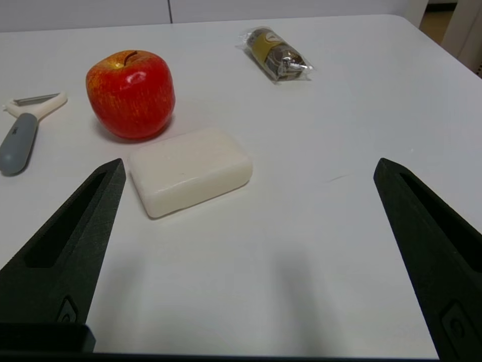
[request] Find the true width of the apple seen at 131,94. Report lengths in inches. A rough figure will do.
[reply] I'd say 3 in.
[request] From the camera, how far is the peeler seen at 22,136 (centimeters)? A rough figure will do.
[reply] 33 cm or so.
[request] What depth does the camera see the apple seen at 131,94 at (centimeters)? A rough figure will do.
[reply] Its depth is about 29 cm.
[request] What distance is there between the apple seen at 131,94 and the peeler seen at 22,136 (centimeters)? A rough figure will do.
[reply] The distance is about 13 cm.
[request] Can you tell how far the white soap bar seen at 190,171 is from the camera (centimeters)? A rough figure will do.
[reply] About 26 cm.
